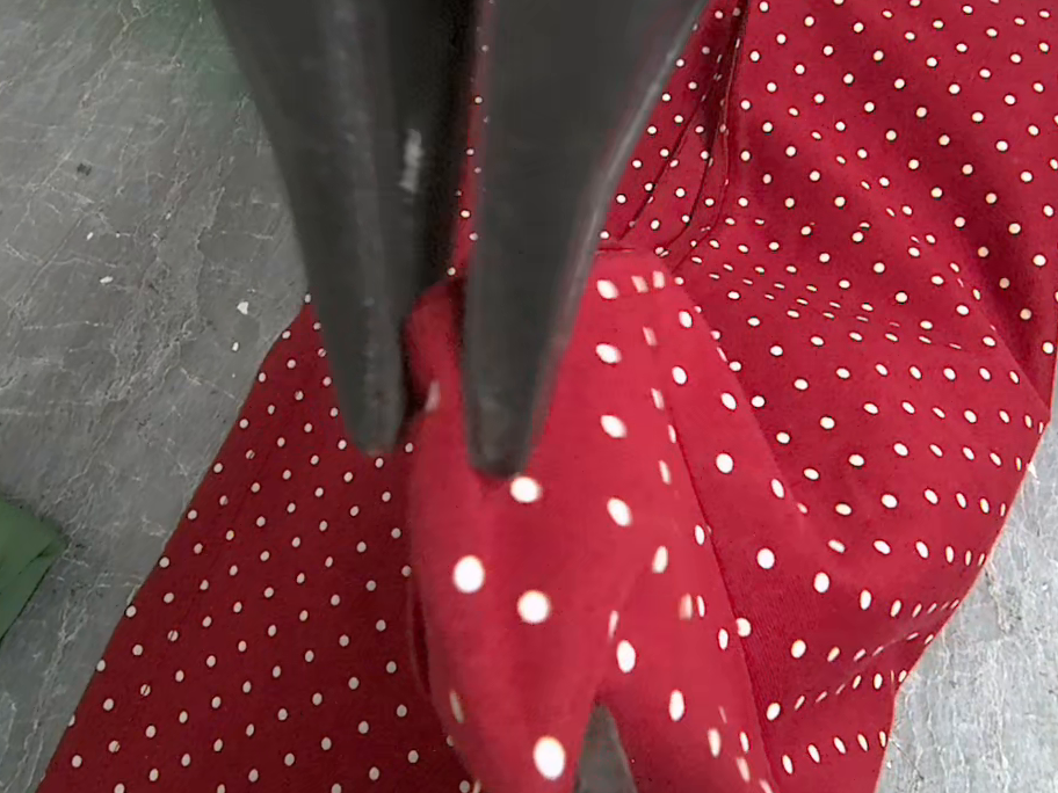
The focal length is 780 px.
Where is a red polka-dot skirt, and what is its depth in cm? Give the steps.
Location: (386, 624)
Opposite edges: (249, 395), (882, 754)
Size in pixels = √((882 - 249)² + (754 - 395)²) = 728 px
Real size ≈ 23.2 cm
Distance = focal length · real size / size in pixels = 780 · 23.2 / 728 = 24.9 cm
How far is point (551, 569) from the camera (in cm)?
8.8
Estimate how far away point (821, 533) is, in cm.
18.4
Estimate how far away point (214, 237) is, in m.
0.335
